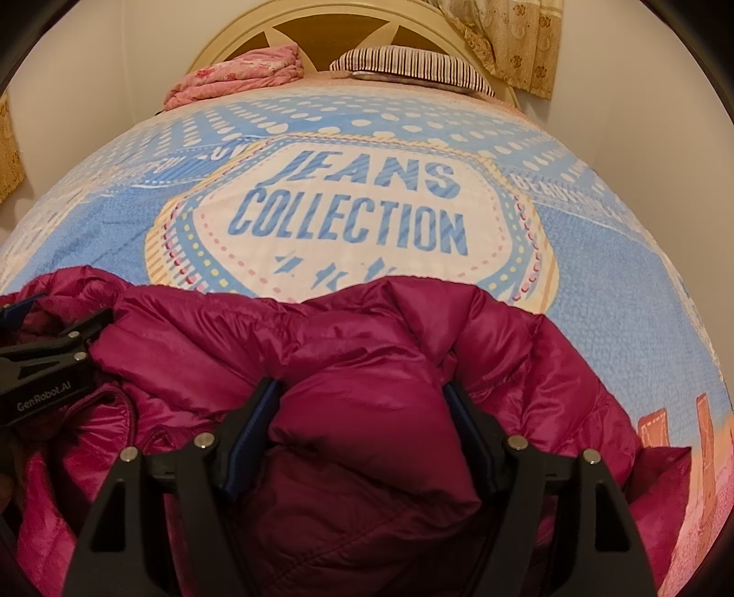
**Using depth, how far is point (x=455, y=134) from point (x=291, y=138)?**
They're about 25.1 centimetres apart.

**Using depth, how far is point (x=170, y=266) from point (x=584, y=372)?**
They're about 24.7 centimetres apart.

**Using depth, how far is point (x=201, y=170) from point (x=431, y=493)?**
They're about 34.1 centimetres apart.

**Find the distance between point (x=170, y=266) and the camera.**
Roughly 16.0 centimetres from the viewpoint.

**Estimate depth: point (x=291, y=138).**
Roughly 30.0 centimetres from the viewpoint.

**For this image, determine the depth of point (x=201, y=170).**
Approximately 24.9 centimetres.

